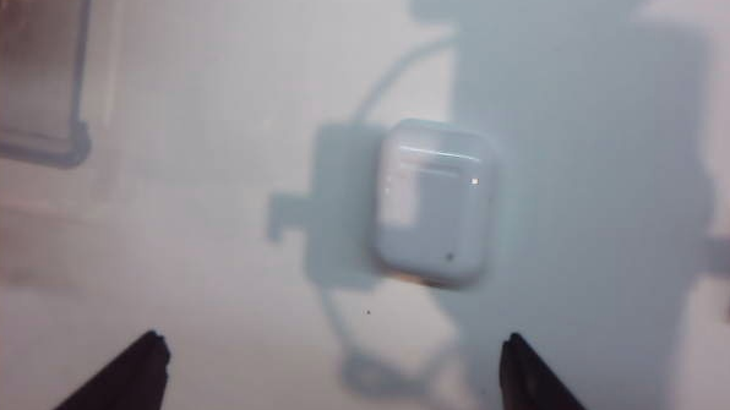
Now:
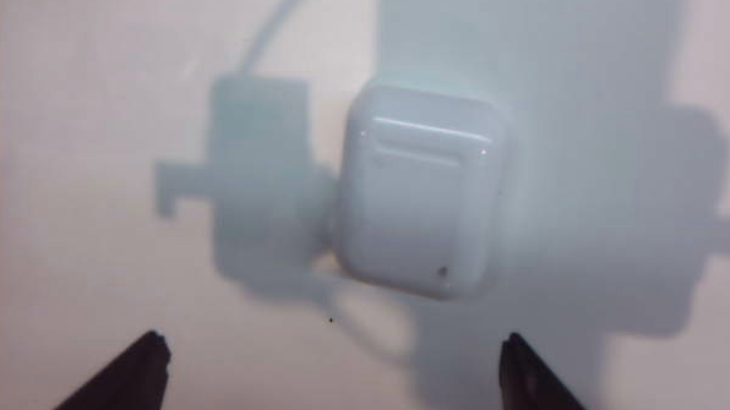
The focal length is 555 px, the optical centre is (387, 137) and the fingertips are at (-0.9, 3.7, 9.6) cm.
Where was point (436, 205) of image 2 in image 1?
[443, 206]
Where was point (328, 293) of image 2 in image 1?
[373, 288]
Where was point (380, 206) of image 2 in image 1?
[402, 208]
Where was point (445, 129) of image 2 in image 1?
[448, 153]
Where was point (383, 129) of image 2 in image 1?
[405, 152]
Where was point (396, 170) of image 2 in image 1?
[414, 181]
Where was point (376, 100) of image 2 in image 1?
[401, 134]
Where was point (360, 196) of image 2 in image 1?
[389, 201]
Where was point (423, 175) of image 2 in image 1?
[433, 184]
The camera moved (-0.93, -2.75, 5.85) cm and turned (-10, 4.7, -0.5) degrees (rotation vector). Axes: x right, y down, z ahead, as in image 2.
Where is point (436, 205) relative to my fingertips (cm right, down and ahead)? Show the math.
In image 1: (443, 206)
Lens distortion: small
With the camera's turn undone = (443, 206) rotated by (10, -4.7, 0.5) degrees = (397, 109)
Shift in y = 109 - 205 = -96 px
Pixels from centre = 109 - 137 = -28 px
Depth = (focal length * move down - pixels from centre * move ahead) / shift = (555 * (-2.75) - (-28) * 5.85) / (-96) = (-1526.25 - (-163.8)) / (-96) = -1362.45 / (-96) = 14.2 cm
Right of the camera = (x - centre x) * depth / focal length = (436 - 387) * 14.2 / 555 = 1.3 cm
Down from the camera = (y - centre y) * depth / focal length = (205 - 137) * 14.2 / 555 = 1.7 cm
From the fingertips = (right, down, depth) - fingertips = (1.3, 1.7, 14.2) - (-0.9, 3.7, 9.6) = (2.2, -2.0, 4.6) cm
Between the fingers? no
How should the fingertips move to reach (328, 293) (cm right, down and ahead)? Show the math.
In image 1: (373, 288)
Lens distortion: small
With the camera's turn undone = (373, 288) rotated by (10, -4.7, 0.5) degrees = (327, 188)
Shift in y = 188 - 293 = -105 px
Pixels from centre = 188 - 137 = 51 px
Depth = (focal length * move down - pixels from centre * move ahead) / shift = (555 * (-2.75) - 51 * 5.85) / (-105) = (-1526.25 - 298.35) / (-105) = -1824.6 / (-105) = 17.4 cm
Right of the camera = (x - centre x) * depth / focal length = (328 - 387) * 17.4 / 555 = -1.8 cm
Down from the camera = (y - centre y) * depth / focal length = (293 - 137) * 17.4 / 555 = 4.9 cm
From the fingertips = (right, down, depth) - fingertips = (-1.8, 4.9, 17.4) - (-0.9, 3.7, 9.6) = (-0.9, 1.2, 7.8) cm
Between the fingers? no
